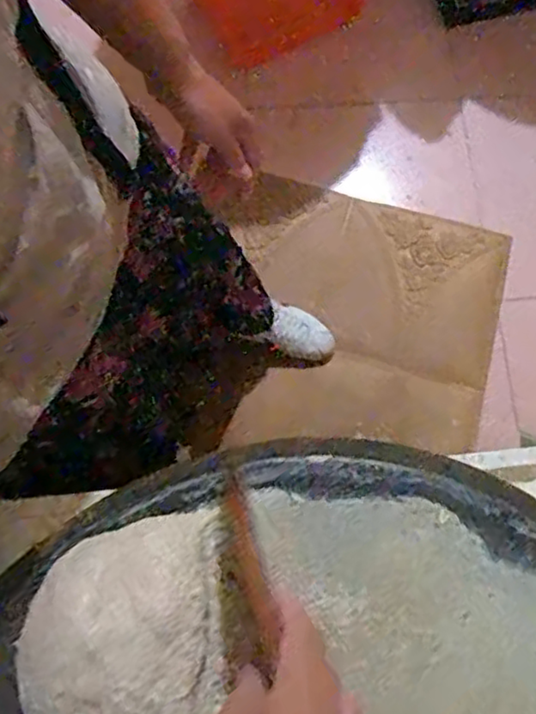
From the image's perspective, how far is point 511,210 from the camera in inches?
52.32

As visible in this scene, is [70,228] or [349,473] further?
[70,228]

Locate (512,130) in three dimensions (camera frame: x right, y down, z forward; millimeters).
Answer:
(529, -489, 1345)

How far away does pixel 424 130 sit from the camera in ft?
4.481

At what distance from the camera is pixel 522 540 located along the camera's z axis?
0.429 metres

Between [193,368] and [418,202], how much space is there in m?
0.672

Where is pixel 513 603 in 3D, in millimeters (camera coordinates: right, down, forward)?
(150, 148, 421)

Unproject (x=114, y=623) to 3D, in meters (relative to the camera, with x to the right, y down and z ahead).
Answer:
(-0.079, 0.138, 0.395)

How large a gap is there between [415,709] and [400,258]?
97.6cm

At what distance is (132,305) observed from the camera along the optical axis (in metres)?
0.740

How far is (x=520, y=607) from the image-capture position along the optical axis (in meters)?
0.420

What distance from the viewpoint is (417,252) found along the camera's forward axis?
128.0 cm

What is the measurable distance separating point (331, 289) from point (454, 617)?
0.926 m

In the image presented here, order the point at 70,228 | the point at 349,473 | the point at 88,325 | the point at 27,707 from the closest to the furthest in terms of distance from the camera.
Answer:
the point at 27,707, the point at 349,473, the point at 70,228, the point at 88,325

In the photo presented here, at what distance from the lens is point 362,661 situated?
0.413 m

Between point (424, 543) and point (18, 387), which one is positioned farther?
point (18, 387)

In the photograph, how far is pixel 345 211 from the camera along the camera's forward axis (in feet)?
4.332

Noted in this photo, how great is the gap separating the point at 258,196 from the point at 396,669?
3.454 ft

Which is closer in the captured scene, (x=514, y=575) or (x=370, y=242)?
(x=514, y=575)

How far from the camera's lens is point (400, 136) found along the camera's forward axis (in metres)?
1.359

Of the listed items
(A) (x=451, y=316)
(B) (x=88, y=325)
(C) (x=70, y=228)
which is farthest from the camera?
(A) (x=451, y=316)

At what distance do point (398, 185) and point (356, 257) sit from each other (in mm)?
197

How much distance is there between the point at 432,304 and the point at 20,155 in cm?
94.3
